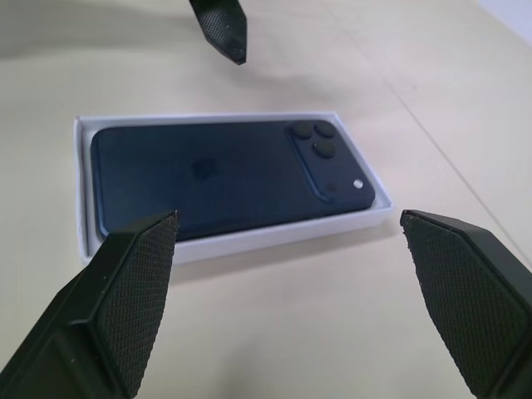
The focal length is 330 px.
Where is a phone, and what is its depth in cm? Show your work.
Location: (217, 174)
Opposite edges: (93, 186), (365, 175)
Size in pixels = sqrt((365 - 93)^2 + (186 - 175)^2) = 272 px
True size ≈ 15.6 cm
Depth = focal length * true size / size in pixels = 330 * 15.6 / 272 = 18.9 cm
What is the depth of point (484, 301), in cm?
6.5
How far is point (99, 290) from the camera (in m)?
0.061
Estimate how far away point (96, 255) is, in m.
0.069
